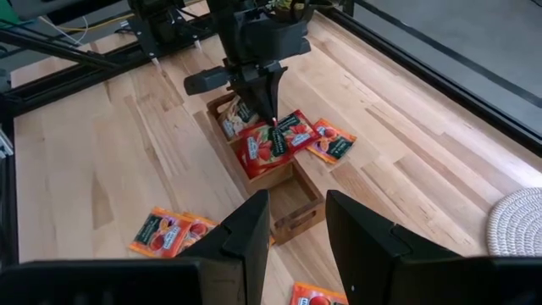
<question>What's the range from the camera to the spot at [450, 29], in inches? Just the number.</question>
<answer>79.2</answer>
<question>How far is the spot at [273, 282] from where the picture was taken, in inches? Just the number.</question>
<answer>13.6</answer>
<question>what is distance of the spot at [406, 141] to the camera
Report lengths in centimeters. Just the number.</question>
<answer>45.0</answer>
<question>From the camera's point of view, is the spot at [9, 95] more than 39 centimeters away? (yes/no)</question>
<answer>yes</answer>
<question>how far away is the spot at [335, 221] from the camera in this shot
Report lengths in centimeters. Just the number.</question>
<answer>9.1</answer>
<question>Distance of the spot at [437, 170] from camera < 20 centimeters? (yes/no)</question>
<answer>no</answer>
